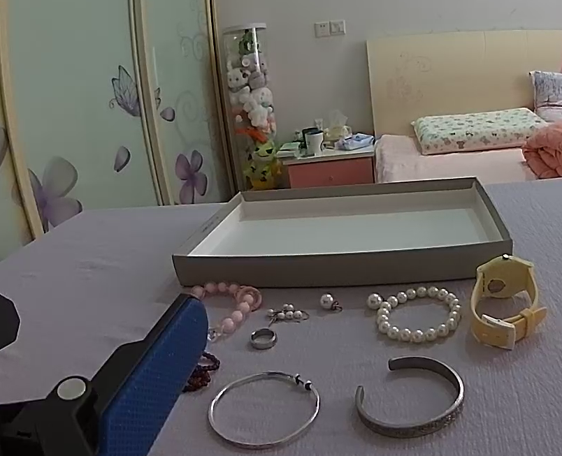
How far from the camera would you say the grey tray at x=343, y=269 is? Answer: Somewhere near 38.2 cm.
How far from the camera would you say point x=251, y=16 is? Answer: Somewhere near 230.6 cm.
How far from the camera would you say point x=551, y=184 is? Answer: Somewhere near 52.9 cm.
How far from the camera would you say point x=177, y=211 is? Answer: Somewhere near 69.3 cm.
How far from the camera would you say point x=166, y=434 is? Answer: Somewhere near 25.1 cm.
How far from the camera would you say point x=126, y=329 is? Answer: Somewhere near 38.0 cm.
